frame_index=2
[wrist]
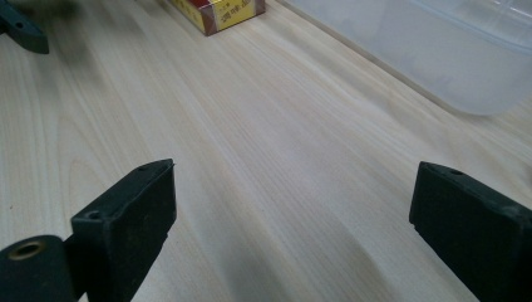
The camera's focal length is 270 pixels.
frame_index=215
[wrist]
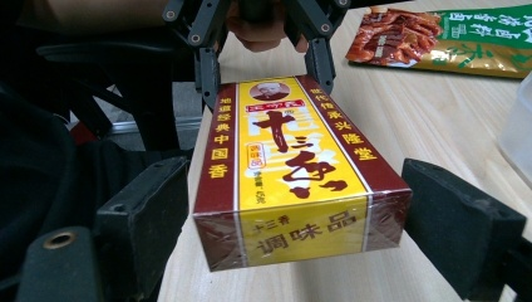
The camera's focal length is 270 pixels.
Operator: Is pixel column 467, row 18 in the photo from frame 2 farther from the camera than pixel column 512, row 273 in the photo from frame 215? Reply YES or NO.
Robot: YES.
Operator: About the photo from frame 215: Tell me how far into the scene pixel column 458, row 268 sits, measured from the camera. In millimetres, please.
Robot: 69
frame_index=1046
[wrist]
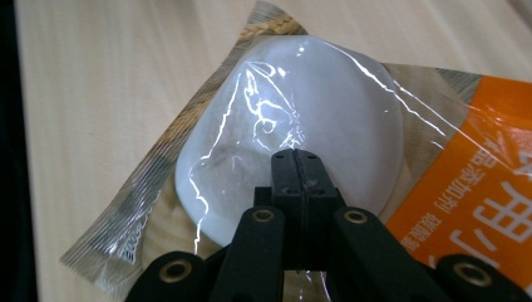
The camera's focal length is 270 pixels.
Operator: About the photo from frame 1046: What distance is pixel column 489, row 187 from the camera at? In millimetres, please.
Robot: 95
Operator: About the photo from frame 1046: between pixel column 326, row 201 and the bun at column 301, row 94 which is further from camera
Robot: bun at column 301, row 94
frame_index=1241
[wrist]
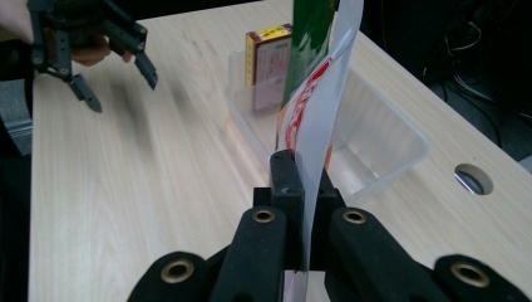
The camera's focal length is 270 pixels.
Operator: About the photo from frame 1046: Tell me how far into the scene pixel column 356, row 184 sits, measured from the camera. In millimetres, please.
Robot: 104
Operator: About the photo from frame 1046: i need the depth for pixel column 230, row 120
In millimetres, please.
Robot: 115
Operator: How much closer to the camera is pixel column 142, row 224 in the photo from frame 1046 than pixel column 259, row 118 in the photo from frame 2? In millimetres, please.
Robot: 62
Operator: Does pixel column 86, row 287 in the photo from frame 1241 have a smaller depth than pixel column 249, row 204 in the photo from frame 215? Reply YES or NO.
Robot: NO.
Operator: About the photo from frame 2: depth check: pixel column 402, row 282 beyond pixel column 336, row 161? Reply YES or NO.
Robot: NO.
